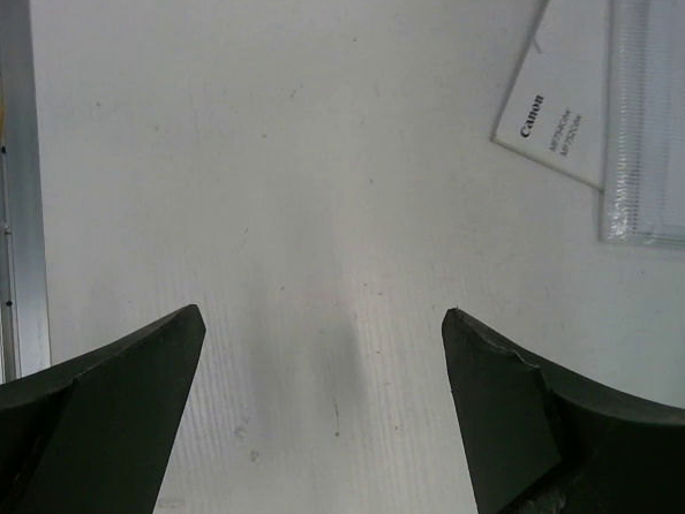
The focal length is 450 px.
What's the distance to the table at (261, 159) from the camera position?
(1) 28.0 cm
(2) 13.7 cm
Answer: (1) 28.0 cm
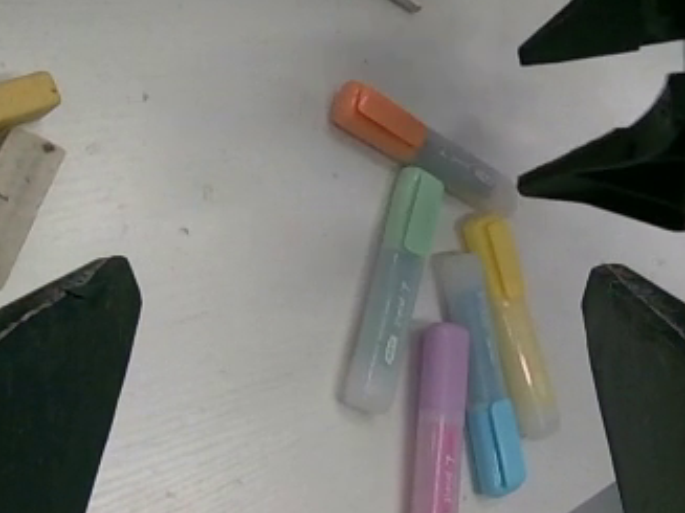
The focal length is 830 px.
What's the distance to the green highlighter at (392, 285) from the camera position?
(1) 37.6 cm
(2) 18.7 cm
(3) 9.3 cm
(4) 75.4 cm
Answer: (1) 37.6 cm
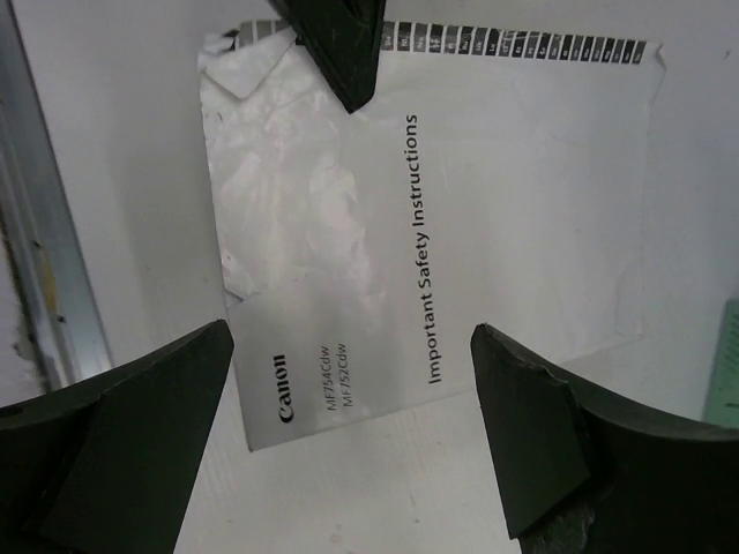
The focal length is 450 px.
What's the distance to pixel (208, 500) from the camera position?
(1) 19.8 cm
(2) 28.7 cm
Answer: (2) 28.7 cm
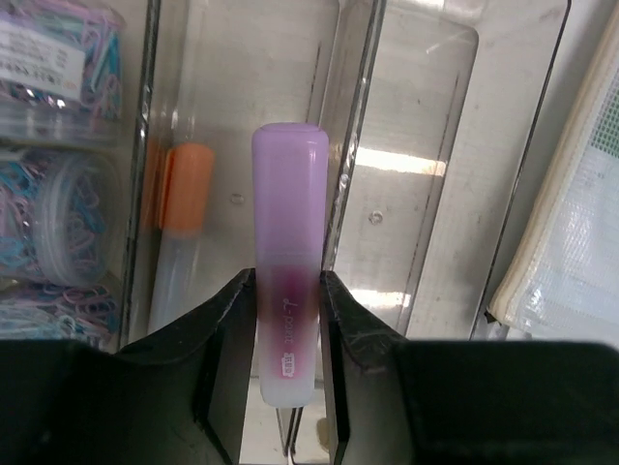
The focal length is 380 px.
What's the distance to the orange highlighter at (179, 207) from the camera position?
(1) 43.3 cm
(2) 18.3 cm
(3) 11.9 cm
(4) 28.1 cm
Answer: (2) 18.3 cm
